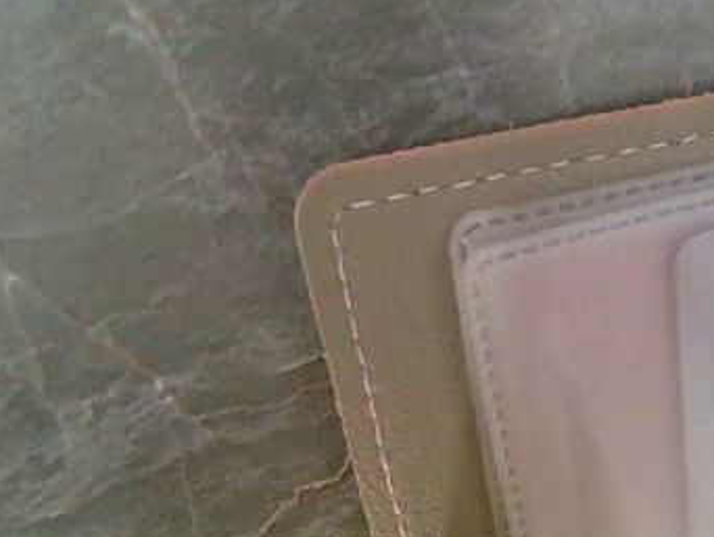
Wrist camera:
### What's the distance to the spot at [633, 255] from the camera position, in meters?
0.076

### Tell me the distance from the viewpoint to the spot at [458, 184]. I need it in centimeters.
7.7

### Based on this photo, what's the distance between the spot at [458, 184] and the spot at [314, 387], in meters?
0.025

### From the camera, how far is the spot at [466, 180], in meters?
0.077

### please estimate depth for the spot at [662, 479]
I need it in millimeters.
80

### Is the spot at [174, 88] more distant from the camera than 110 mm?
No

